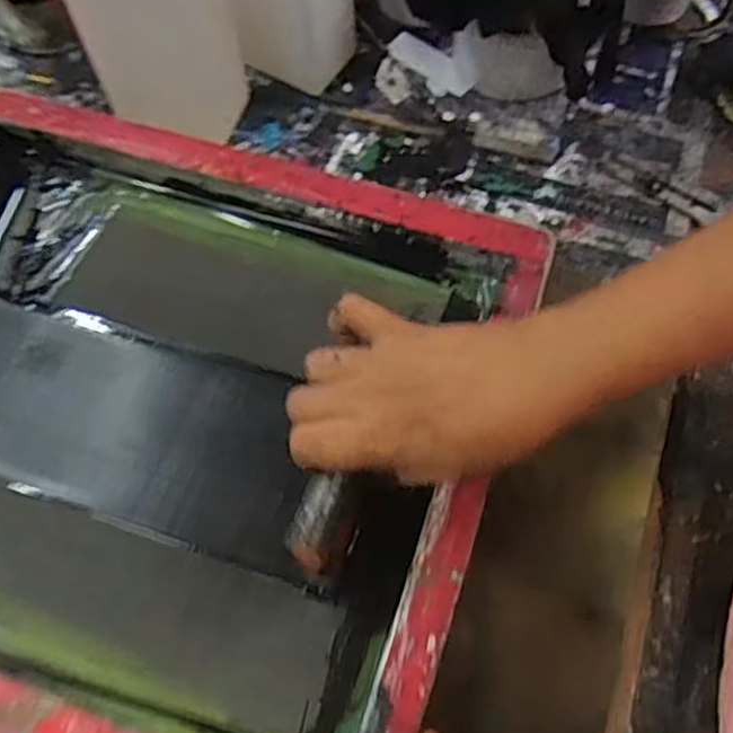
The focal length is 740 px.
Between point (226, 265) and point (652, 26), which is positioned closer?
point (226, 265)

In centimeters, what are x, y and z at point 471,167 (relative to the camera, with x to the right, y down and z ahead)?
(8.3, -15.4, 59.2)

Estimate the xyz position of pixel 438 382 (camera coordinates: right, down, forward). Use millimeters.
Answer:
(36, 9, 366)

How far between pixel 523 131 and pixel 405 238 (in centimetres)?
14.2

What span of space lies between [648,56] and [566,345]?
16.06 inches

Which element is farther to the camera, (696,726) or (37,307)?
(37,307)

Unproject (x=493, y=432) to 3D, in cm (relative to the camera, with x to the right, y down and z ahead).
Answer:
(6.2, 3.3, 36.1)

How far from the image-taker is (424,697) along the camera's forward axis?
14.98 inches

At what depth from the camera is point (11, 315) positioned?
1.762ft

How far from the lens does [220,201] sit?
1.864 feet

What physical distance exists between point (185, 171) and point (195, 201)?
0.071 ft

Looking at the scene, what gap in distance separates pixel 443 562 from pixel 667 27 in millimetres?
514

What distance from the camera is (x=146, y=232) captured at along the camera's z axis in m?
0.567

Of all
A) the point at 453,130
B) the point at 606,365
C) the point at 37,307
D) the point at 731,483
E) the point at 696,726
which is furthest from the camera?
the point at 453,130

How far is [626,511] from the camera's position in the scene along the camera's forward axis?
22.76 inches

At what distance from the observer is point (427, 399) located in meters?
0.363

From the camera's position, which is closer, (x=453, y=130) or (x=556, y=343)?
(x=556, y=343)

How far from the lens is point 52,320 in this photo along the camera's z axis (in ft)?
1.748

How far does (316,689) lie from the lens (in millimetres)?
411

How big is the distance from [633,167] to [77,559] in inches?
19.36

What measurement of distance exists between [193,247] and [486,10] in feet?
0.927

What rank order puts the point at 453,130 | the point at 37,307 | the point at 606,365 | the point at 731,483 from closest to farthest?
the point at 606,365
the point at 731,483
the point at 37,307
the point at 453,130

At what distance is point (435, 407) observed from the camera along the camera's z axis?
0.361 m
